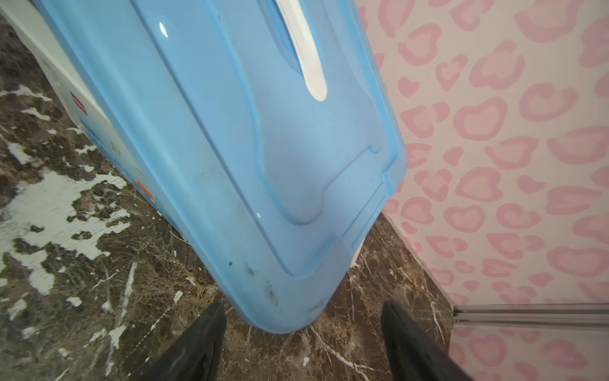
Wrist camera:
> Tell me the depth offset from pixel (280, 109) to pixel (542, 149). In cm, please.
It's 21.3 cm farther away.
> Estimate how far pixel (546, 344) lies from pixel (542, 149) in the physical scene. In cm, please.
That's roughly 37.4 cm.
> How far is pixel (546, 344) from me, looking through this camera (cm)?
It's 42.5 cm away.
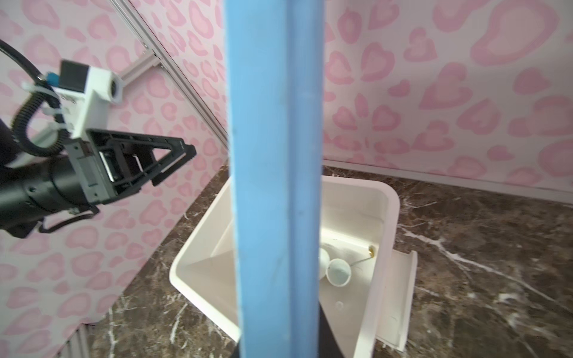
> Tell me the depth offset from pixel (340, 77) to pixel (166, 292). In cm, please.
It's 14.7 cm farther away.
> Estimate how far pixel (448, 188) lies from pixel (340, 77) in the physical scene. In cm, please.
That's roughly 30.0 cm.
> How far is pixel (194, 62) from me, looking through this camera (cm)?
It's 61.2 cm away.
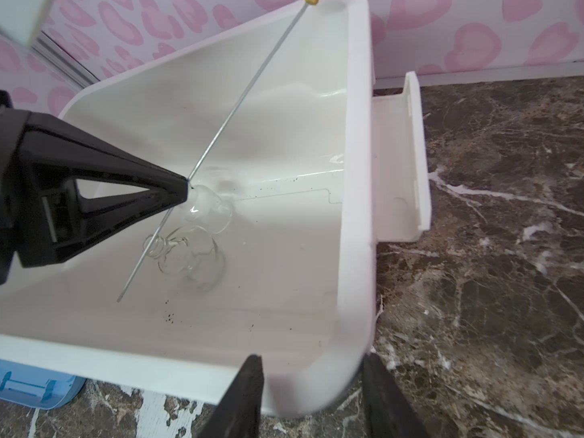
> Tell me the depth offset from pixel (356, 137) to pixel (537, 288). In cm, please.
It's 7.7 cm farther away.
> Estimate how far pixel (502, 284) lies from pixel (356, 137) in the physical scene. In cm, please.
That's roughly 19.5 cm.
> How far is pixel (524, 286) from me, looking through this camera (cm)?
It's 21.2 cm away.
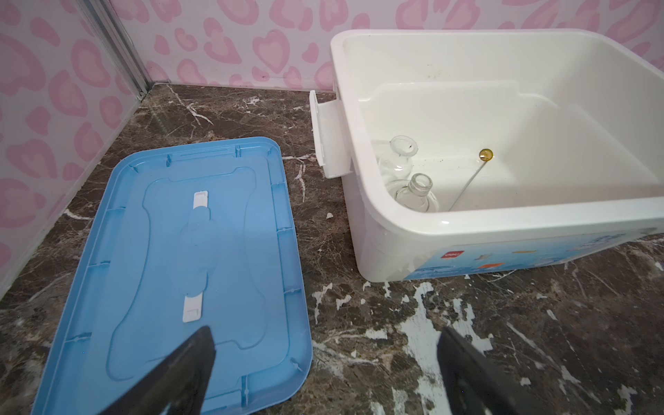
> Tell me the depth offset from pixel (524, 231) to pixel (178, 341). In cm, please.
It's 10.8 cm farther away.
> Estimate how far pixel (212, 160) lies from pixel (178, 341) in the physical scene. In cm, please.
That's roughly 24.0 cm.
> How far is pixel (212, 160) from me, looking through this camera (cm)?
It's 37.2 cm away.
